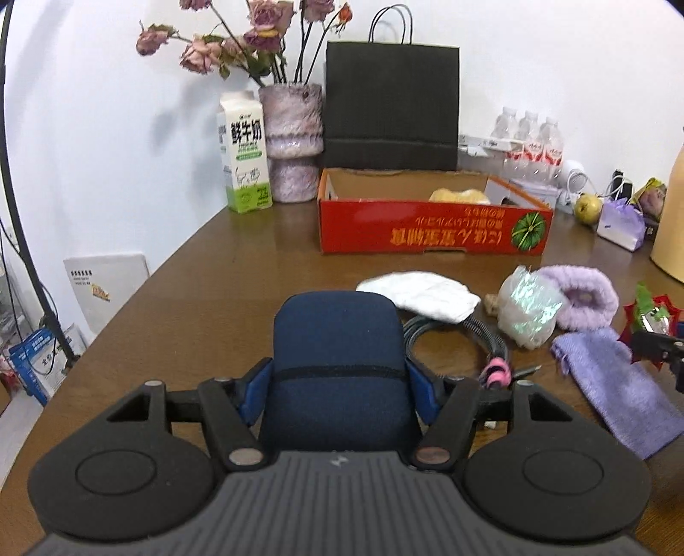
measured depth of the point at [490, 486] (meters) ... 0.047
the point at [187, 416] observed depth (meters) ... 0.089
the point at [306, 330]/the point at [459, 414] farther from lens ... point at [306, 330]
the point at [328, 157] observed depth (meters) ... 0.570
